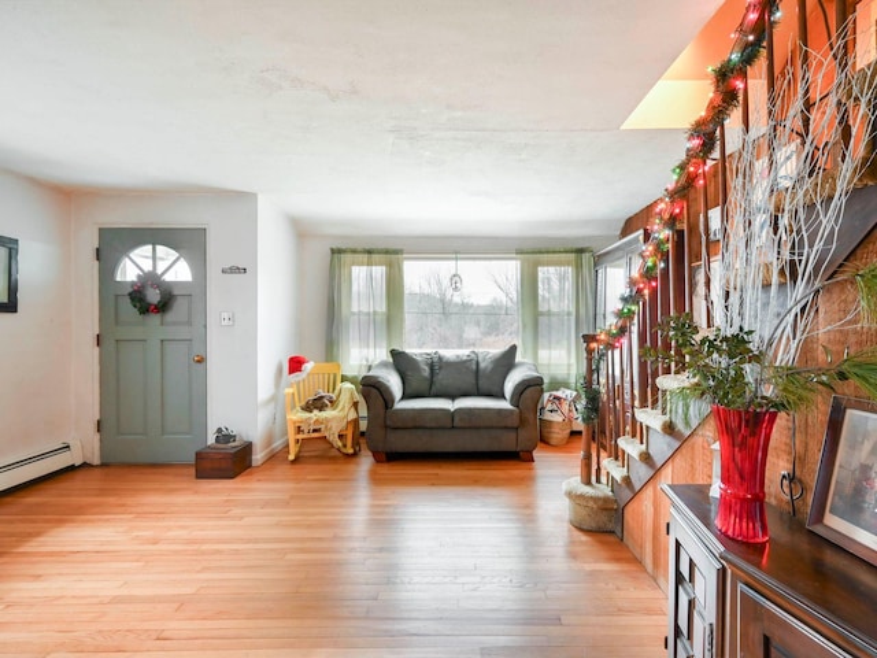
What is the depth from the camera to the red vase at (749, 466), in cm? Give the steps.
Opposite edges: (745, 409), (736, 540)
Physical span across the line of sight: about 32.2 cm
Span in the image = sqrt((745 - 736)^2 + (540 - 409)^2) = 131 px
Focal length: about 420 px
Depth = focal length * physical span / span in the image = 420 * 32.2 / 131 = 103.2 cm
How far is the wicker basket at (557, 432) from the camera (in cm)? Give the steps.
Opposite edges: (539, 431), (571, 431)
Physical span across the line of sight: about 31.8 cm
Span in the image = 571 - 539 = 32 px
Depth = focal length * physical span / span in the image = 420 * 31.8 / 32 = 417.4 cm
